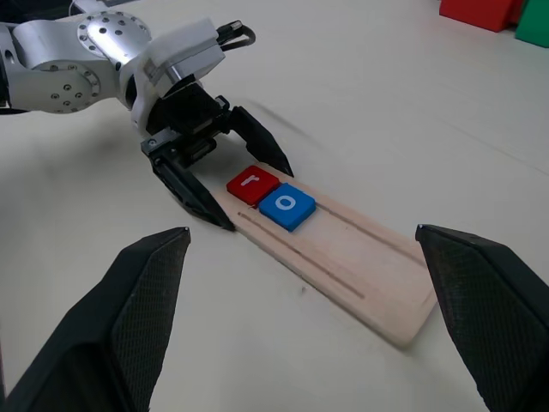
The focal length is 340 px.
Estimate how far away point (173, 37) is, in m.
0.201
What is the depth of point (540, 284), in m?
0.065
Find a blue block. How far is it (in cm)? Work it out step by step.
Pixel: (286, 206)
Edge pixels: (270, 194), (306, 218)
Apparent size = sqrt((306 - 270)^2 + (218 - 194)^2) = 43 px
Actual size ≈ 3.3 cm
Depth = focal length * actual size / apparent size = 340 * 3.3 / 43 = 26.1 cm
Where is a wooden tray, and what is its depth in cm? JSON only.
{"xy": [369, 268], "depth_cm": 21.9}
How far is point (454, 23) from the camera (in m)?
0.493
